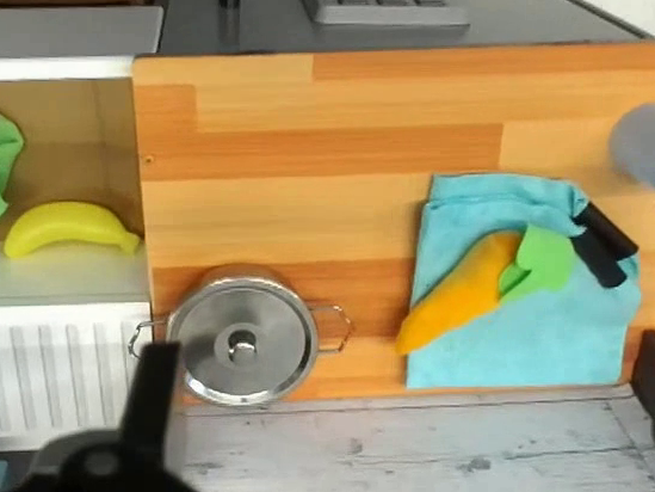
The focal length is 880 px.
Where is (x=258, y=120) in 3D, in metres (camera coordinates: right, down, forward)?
(-0.042, -0.076, 0.528)

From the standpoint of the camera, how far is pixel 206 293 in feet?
1.791

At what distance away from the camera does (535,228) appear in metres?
0.525

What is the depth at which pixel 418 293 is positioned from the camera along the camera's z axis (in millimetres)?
570

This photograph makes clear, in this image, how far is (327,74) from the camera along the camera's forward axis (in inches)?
20.50

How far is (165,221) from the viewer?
55.0 centimetres

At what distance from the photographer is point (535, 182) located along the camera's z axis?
550 millimetres

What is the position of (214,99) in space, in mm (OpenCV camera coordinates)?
(-68, -87, 520)

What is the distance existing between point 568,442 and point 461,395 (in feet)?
0.270

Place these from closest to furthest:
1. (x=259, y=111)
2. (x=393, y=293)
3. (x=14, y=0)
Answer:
(x=259, y=111) → (x=393, y=293) → (x=14, y=0)

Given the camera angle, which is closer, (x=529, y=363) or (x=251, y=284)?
(x=251, y=284)

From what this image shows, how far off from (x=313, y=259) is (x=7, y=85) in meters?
0.237

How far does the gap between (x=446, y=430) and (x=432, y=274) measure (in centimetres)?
10.9

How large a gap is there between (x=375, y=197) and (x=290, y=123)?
0.073m

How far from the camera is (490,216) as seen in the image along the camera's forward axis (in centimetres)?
55.0

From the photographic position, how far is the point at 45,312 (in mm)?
573

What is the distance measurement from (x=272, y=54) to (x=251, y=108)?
0.111ft

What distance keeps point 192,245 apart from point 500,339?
212mm

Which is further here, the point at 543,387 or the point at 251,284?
the point at 543,387

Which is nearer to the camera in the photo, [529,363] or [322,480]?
[322,480]

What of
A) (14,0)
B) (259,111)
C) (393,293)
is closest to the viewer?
(259,111)

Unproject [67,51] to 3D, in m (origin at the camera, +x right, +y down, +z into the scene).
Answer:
(-0.158, -0.117, 0.526)

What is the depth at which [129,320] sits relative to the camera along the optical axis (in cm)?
58.2
